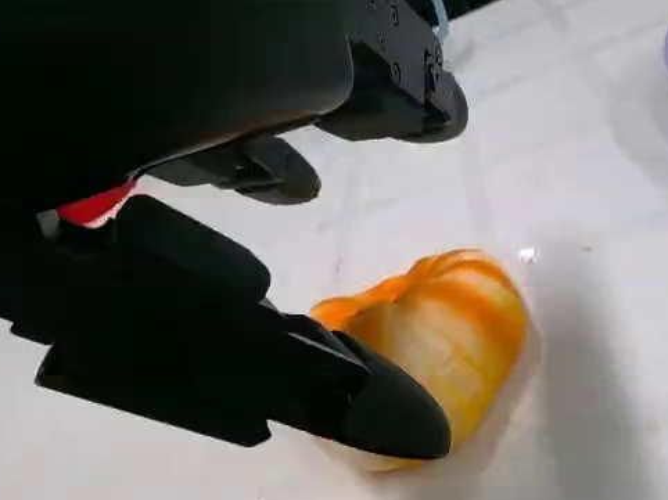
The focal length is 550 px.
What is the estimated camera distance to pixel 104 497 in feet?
0.93

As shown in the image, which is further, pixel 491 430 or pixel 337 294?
pixel 337 294

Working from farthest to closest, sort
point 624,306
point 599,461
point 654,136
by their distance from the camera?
1. point 654,136
2. point 624,306
3. point 599,461

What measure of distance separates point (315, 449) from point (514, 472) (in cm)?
8.8

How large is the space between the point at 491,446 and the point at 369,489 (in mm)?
50

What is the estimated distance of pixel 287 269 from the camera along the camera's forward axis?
351mm

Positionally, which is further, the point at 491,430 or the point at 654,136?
the point at 654,136

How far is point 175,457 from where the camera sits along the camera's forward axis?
0.914ft

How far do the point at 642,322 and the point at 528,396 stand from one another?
2.04 inches

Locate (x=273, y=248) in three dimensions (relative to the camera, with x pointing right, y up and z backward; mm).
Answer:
(-41, 1, -377)

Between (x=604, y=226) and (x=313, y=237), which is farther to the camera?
(x=313, y=237)

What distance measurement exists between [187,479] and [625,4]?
0.41 meters

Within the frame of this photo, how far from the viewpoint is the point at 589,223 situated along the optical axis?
9.78 inches

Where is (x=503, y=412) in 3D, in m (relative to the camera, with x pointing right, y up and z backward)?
(0.065, -0.062, -0.205)

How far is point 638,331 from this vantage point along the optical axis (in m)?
0.20

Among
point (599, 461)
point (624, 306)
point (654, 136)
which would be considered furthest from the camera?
point (654, 136)

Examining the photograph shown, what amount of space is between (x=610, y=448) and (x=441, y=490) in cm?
6.0

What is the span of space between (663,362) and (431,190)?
0.574 feet

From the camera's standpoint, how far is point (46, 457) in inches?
13.20

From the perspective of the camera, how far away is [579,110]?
0.31m

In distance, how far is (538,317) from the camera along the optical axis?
0.23 meters

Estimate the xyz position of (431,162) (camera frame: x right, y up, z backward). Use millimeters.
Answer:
(64, 57, -355)

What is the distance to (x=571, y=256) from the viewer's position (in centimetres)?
24.1
